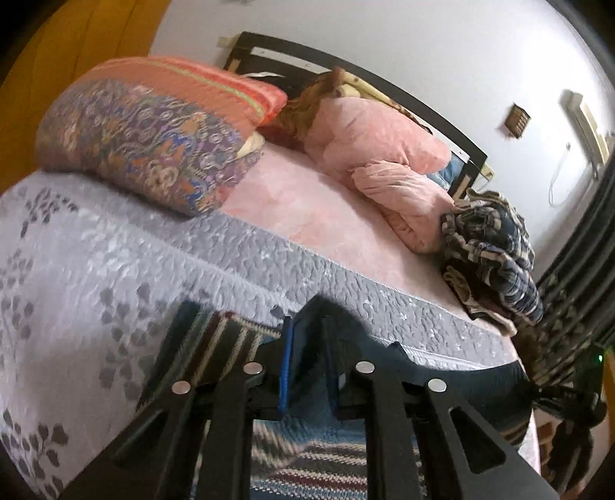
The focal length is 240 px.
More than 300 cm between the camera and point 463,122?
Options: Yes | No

No

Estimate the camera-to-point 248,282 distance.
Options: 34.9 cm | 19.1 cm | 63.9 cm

34.9 cm

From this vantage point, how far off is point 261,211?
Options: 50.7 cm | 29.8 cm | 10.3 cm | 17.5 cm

50.7 cm

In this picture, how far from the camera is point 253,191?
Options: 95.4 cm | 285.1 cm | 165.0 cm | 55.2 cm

55.2 cm

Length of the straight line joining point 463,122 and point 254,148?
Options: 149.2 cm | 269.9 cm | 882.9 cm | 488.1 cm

149.2 cm

